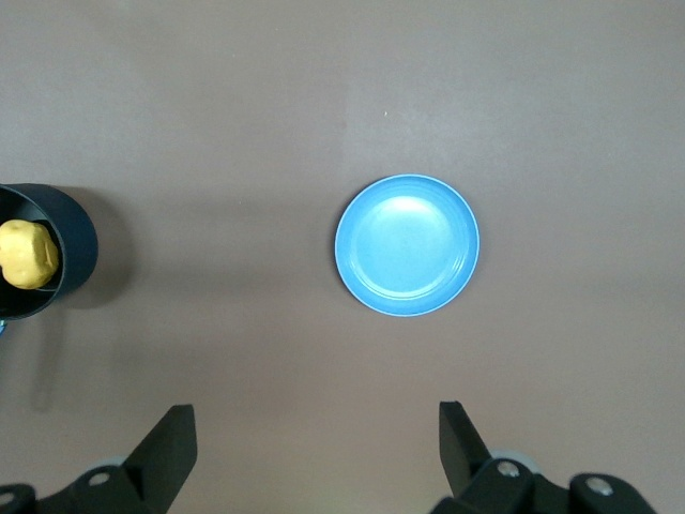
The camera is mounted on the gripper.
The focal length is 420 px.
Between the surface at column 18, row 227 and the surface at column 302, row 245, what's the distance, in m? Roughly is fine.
0.36 metres
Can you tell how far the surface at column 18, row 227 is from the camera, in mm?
523 millimetres
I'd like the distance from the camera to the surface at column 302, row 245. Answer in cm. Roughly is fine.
58 centimetres
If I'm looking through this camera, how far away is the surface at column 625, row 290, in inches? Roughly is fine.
24 inches
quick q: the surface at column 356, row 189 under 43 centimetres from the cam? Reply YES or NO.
NO
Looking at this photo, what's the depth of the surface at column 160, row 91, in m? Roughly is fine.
0.54 metres
